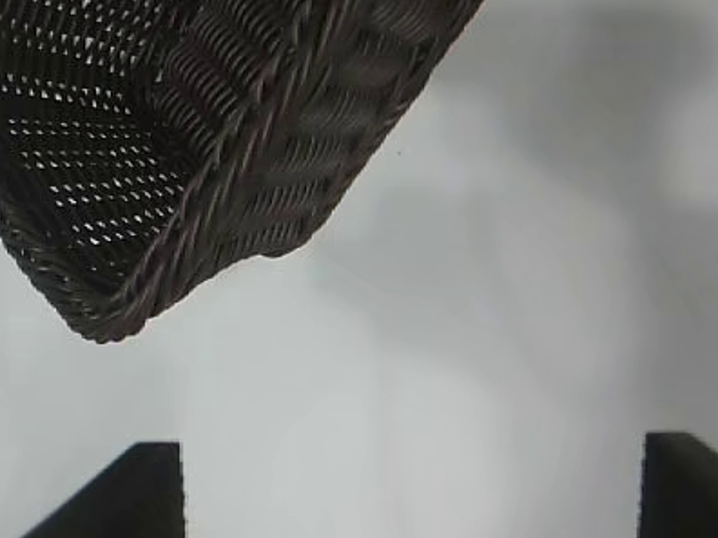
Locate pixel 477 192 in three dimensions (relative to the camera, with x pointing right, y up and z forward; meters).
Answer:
(0.043, 0.028, 0.337)

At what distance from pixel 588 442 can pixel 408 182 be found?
0.395 feet

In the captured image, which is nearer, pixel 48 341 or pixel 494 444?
pixel 494 444

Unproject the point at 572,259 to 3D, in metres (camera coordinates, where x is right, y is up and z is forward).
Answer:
(0.072, 0.003, 0.311)

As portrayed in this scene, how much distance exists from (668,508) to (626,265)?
0.200m

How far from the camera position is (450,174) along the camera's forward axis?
345mm

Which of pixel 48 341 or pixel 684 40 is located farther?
pixel 48 341

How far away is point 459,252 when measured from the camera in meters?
0.337

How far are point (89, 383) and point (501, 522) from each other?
222 mm

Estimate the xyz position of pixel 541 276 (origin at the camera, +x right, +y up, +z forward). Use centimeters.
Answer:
(6.3, -0.2, 31.7)

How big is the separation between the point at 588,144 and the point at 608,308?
58 millimetres

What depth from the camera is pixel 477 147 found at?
1.117 feet

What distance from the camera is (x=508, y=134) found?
1.095ft

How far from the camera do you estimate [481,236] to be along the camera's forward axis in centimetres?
33.3

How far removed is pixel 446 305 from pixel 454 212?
35 mm

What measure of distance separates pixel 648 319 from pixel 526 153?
0.246 feet

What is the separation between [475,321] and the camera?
0.328 meters

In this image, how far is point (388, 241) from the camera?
0.357m

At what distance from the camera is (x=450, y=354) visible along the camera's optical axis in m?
0.332

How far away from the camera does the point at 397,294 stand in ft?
1.149
